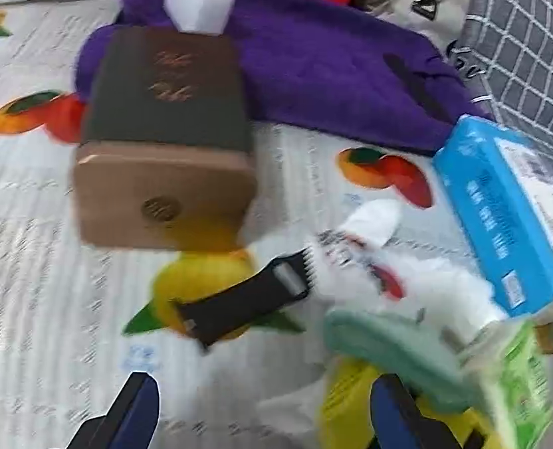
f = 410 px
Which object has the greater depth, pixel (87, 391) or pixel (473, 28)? pixel (473, 28)
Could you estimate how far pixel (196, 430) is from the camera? approximately 0.154 meters
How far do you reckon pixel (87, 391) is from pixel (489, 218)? approximately 0.272 meters
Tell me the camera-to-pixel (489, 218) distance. approximately 0.266 meters
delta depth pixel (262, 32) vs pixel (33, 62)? approximately 0.111 meters
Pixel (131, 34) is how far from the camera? approximately 0.211 meters
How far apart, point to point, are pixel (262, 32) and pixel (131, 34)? approximately 0.199 meters
